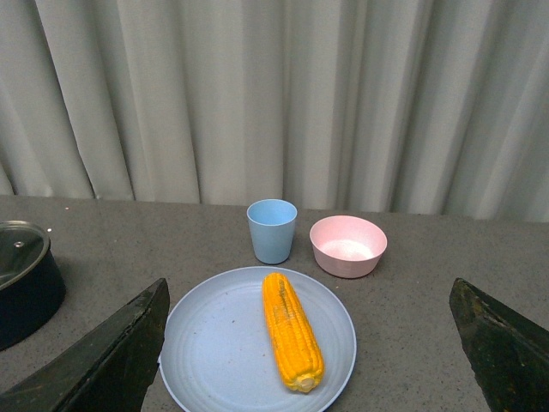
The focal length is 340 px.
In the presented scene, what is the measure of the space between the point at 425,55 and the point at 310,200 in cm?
33.5

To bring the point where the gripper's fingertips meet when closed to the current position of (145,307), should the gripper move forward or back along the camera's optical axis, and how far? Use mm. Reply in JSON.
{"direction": "back", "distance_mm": 17}

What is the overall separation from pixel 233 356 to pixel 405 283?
0.278 metres

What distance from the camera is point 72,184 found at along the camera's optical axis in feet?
2.363

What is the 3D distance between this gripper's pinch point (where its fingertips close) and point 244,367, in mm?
329

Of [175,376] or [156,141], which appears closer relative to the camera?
[175,376]

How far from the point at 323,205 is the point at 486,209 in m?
0.322

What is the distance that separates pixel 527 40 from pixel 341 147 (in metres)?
0.332

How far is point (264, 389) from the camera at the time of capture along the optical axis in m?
0.364

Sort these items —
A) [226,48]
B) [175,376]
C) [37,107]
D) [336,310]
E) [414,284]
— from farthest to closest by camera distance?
[37,107], [226,48], [414,284], [336,310], [175,376]

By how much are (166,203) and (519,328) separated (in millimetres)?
709

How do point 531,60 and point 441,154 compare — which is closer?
point 531,60

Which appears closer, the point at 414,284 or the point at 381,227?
the point at 414,284

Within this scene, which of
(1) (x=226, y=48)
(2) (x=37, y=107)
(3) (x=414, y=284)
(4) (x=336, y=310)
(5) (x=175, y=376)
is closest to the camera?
(5) (x=175, y=376)

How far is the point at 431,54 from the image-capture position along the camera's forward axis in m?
0.580

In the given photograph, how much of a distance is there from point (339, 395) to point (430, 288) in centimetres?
23.1

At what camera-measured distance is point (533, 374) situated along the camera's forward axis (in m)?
0.071

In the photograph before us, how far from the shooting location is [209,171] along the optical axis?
27.33 inches

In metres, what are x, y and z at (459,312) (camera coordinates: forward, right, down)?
(0.095, 0.052, 0.029)

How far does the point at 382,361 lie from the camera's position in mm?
399

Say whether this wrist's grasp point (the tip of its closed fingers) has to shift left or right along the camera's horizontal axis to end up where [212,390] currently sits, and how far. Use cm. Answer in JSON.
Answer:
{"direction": "left", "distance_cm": 7.5}

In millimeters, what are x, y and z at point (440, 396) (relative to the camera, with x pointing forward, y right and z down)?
(364, 178, 200)

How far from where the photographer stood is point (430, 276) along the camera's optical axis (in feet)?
1.737

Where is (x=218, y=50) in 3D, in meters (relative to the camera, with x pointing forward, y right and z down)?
(0.565, -0.094, -0.266)

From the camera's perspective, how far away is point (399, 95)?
58.8 centimetres

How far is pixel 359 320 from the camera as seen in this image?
454 millimetres

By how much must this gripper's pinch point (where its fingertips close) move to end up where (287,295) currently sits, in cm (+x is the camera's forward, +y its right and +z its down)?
(32.0, 0.8, 8.3)
